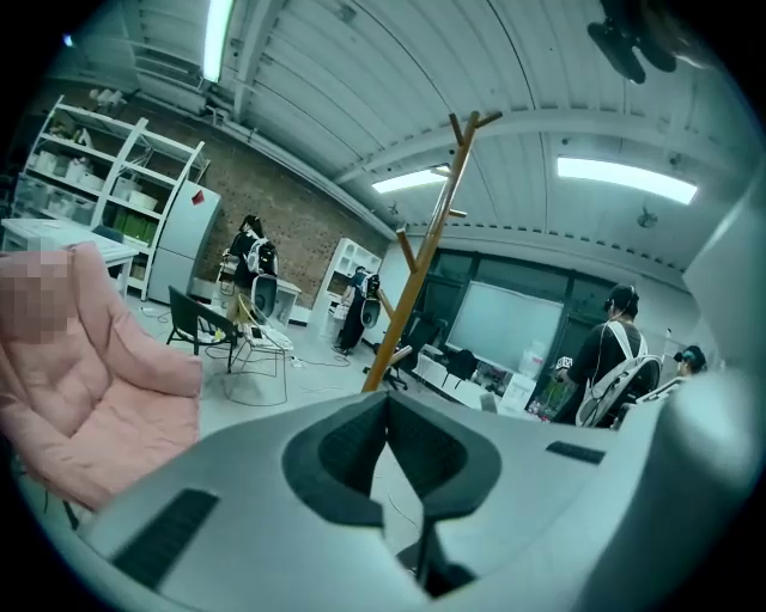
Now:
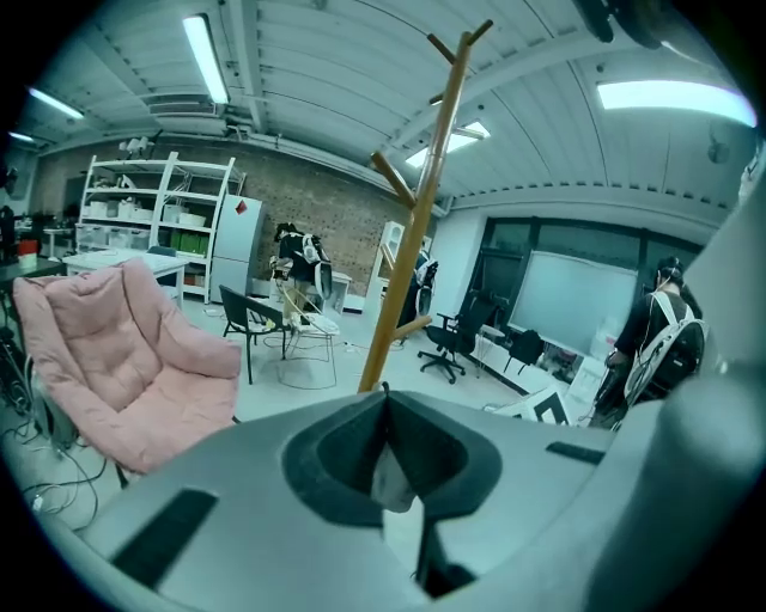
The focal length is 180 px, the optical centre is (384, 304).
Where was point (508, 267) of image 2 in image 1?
[448, 293]
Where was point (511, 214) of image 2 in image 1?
[456, 247]
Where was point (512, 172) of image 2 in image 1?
[464, 212]
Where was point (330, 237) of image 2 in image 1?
[284, 244]
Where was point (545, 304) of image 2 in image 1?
[479, 327]
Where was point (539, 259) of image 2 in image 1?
[476, 289]
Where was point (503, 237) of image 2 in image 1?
[446, 266]
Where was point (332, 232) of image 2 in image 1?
[286, 239]
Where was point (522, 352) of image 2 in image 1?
[458, 368]
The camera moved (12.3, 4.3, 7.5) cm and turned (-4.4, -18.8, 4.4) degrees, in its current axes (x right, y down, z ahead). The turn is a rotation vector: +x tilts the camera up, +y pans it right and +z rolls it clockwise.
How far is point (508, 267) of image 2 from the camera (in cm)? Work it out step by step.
In image 1: (448, 293)
Lens distortion: too large to triangulate
Depth by eye ≈ 260.8 cm
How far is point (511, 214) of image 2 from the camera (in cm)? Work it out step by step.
In image 1: (456, 247)
Lens distortion: too large to triangulate
Depth by eye ≈ 244.6 cm
